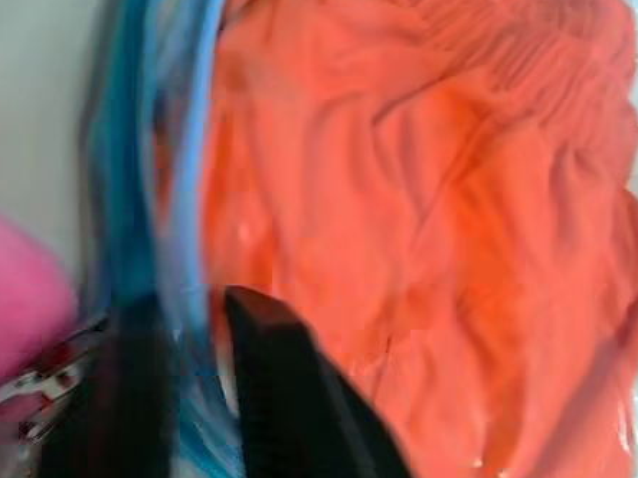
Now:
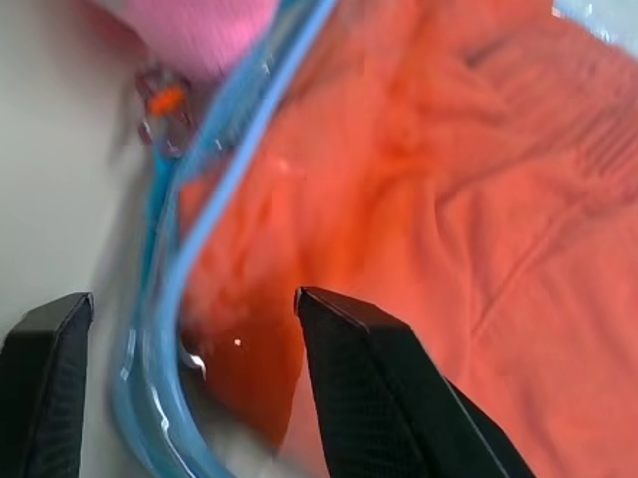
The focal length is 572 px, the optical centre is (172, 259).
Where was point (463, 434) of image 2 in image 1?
on the gripper
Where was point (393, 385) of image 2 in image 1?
on the gripper
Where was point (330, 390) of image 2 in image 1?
on the gripper
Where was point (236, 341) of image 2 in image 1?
moved
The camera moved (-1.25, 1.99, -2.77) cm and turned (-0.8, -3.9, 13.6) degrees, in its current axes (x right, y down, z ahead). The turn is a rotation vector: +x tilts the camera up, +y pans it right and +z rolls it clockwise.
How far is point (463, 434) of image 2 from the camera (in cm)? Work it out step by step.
Match in image 1: it moves with the camera, so can't triangulate
Estimated depth ≈ 6.3 cm
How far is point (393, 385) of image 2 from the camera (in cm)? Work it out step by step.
Match in image 1: it moves with the camera, so can't triangulate
Estimated depth ≈ 6.8 cm
